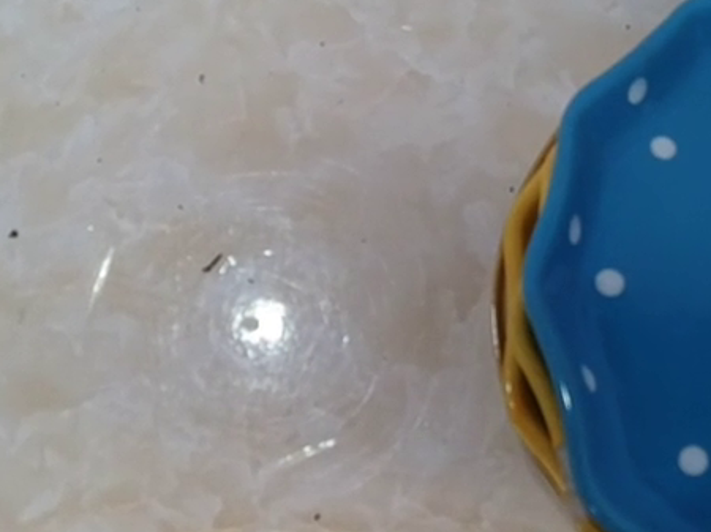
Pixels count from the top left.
Q1. Out of the spot at x=229, y=490 and the spot at x=553, y=259, which is closer in?
1. the spot at x=553, y=259
2. the spot at x=229, y=490
A1. 1

Q2. Which is further into the scene, the spot at x=620, y=149 or the spot at x=240, y=33?
1. the spot at x=620, y=149
2. the spot at x=240, y=33
A2. 2

Q3. Say the depth of the spot at x=299, y=191.
1. 10.8 inches
2. 19.9 inches
A3. 1

Q4. What's the as-the-crow-flies distance from the spot at x=620, y=149 to the spot at x=446, y=417?
1. 2.3 inches
2. 3.9 inches
A4. 2

Q5. please estimate depth for the spot at x=446, y=417
1. 17.5 inches
2. 9.9 inches
3. 31.0 inches
A5. 2

Q6. Estimate the distance between the camera and the spot at x=165, y=65.
1. 5.4 inches
2. 11.5 inches
A6. 2

Q7. how far apart the spot at x=299, y=191 and the spot at x=553, y=259
1. 34.7 inches
2. 8.8 inches
3. 4.4 inches
4. 17.4 inches
A7. 3

